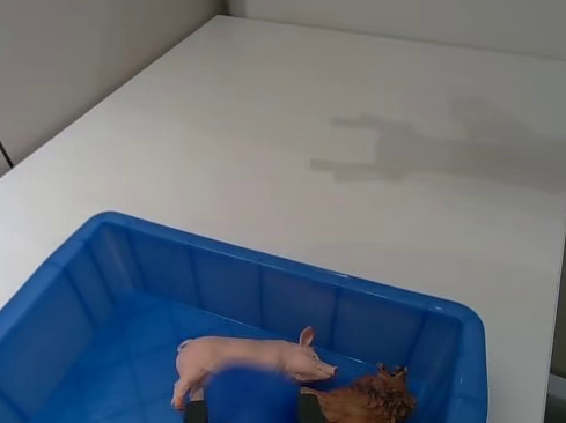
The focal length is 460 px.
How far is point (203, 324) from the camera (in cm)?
31.6
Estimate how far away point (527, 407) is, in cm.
26.6
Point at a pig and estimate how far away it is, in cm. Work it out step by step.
Position in the image: (204, 356)
Edges: (180, 375), (311, 348)
Apparent size = √((311 − 180)² + (375 − 348)²) = 134 px
Physical size ≈ 8.0 cm
Distance from the camera = focal length × physical size ÷ apparent size = 460 × 8.0 ÷ 134 = 27.5 cm
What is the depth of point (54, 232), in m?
0.388
